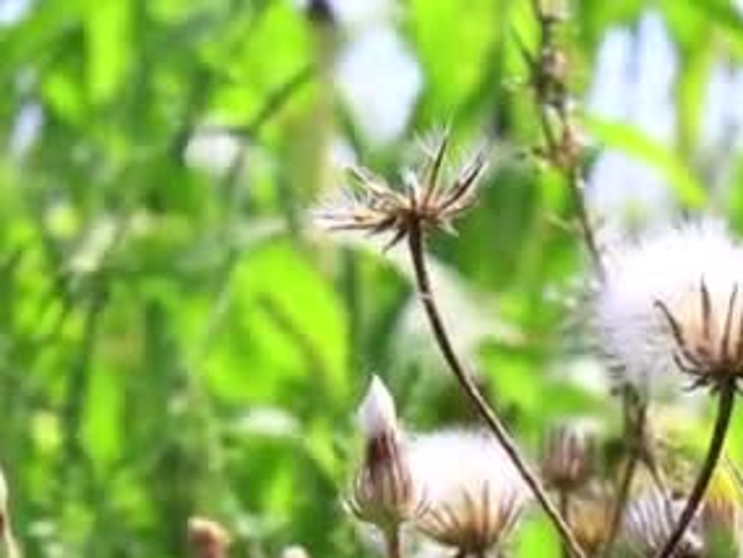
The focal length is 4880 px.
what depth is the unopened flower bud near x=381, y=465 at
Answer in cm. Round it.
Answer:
55cm
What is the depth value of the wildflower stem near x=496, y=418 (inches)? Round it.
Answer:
21in
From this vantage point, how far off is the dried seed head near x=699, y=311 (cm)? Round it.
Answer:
53cm
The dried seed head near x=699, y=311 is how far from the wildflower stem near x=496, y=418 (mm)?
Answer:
28mm
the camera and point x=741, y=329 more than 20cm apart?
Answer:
Yes
